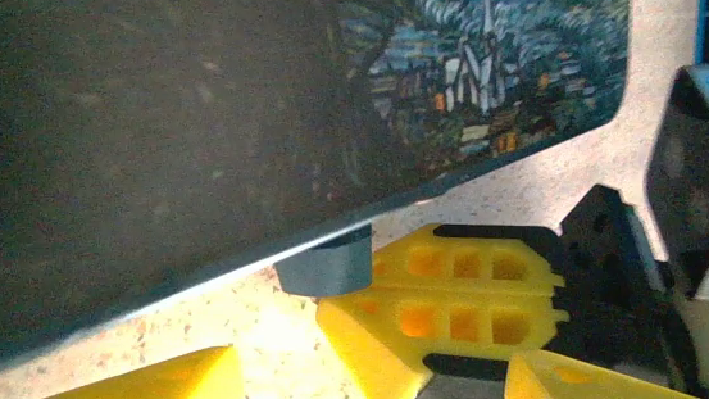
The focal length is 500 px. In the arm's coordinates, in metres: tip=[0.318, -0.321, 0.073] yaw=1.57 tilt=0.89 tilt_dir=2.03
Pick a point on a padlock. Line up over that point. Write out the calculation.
Padlock: pixel (326, 266)
Where the gripper would land: (206, 299)
Offset right in the picture ≈ 0.017 m
Offset up in the picture ≈ 0.012 m
Picture right, in the arm's axes = (cos(yaw), sin(yaw)) = (cos(1.57), sin(1.57)) = (0.001, 1.000)
Picture up, in the arm's axes = (-sin(yaw), cos(yaw)) = (-1.000, 0.001)
Move = offset right × picture right + offset up × picture up = 0.017 × (0.001, 1.000) + 0.012 × (-1.000, 0.001) = (-0.012, 0.017) m
Goal = tip + move = (0.318, -0.321) + (-0.012, 0.017) = (0.306, -0.304) m
Distance to move = √((-0.012)² + 0.017²) = 0.021 m
Lined up already (within 0.02 m)? 0.021 ≥ 0.02, so no
